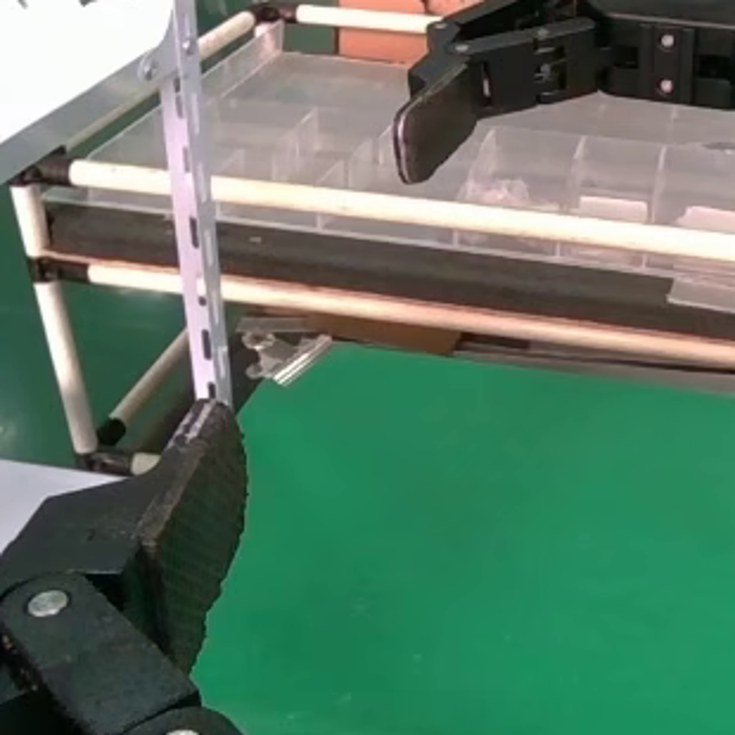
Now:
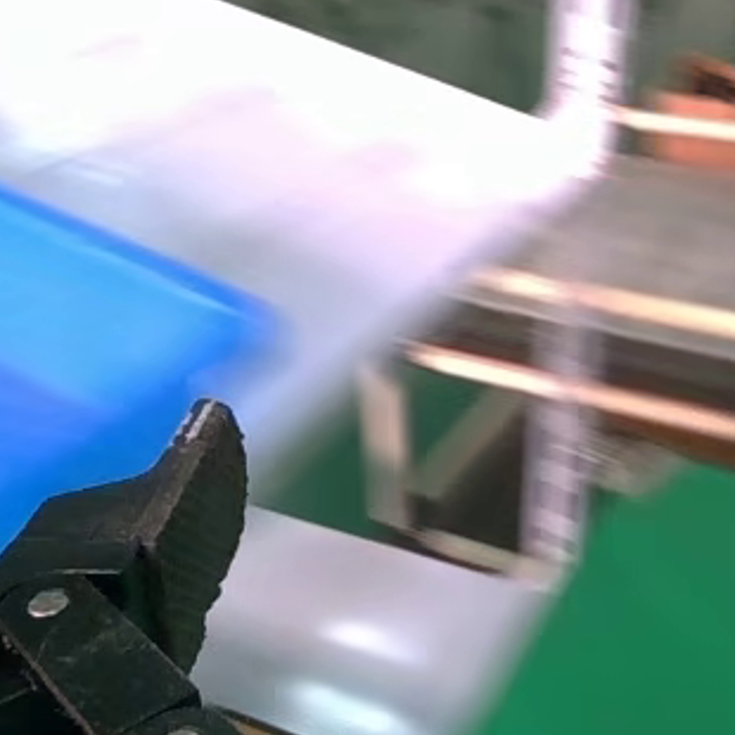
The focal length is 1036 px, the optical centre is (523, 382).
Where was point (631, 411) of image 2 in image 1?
[294, 303]
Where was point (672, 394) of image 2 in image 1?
[332, 283]
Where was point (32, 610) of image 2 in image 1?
on the gripper
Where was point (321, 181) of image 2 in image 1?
out of view
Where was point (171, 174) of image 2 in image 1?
out of view
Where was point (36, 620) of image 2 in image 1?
on the gripper
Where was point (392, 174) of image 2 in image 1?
out of view
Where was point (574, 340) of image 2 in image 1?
[230, 236]
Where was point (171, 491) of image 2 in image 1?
on the gripper
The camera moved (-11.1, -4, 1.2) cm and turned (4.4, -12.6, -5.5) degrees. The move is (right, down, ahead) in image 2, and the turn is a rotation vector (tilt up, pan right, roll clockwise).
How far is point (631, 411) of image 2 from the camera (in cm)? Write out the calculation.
Same point in image 1: (294, 303)
Lens distortion: small
With the camera's turn undone = (294, 303) rotated by (-4.4, 12.6, 5.5) degrees = (530, 374)
Parallax in x = 530 - 631 = -101 px
Pixels from centre = 530 - 523 = 7 px
Depth = (focal length * move right - pixels from centre * move ahead) / parallax = (1036 * (-11.1) - 7 * 1.2) / (-101) = (-11499.6 - 8.4) / (-101) = -11508 / (-101) = 113.9 cm
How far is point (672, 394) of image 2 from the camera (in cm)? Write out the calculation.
Same point in image 1: (332, 283)
Lens distortion: small
With the camera's turn undone = (332, 283) rotated by (-4.4, 12.6, 5.5) degrees = (568, 357)
Parallax in x = 568 - 672 = -104 px
Pixels from centre = 568 - 523 = 45 px
Depth = (focal length * move right - pixels from centre * move ahead) / parallax = (1036 * (-11.1) - 45 * 1.2) / (-104) = (-11499.6 - 54) / (-104) = -11553.6 / (-104) = 111.1 cm
